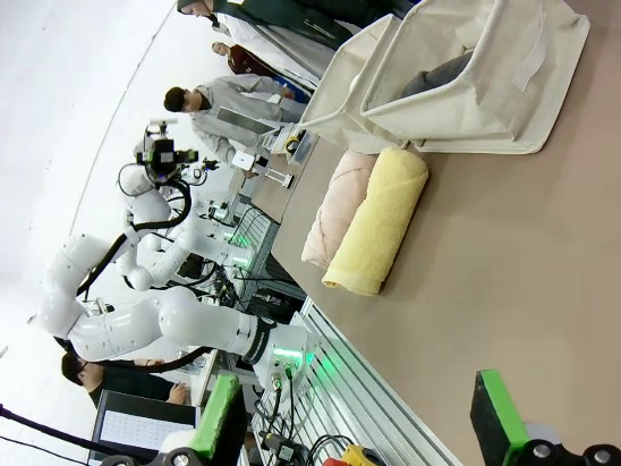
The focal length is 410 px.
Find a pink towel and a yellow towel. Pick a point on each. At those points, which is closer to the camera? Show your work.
Pink towel: pixel (346, 192), depth ≈ 69.7 cm
Yellow towel: pixel (360, 263), depth ≈ 55.9 cm
Comparison: 55.9 < 69.7
Closer: yellow towel
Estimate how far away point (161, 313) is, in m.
0.880
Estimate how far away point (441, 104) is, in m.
0.407
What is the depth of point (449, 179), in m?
0.545
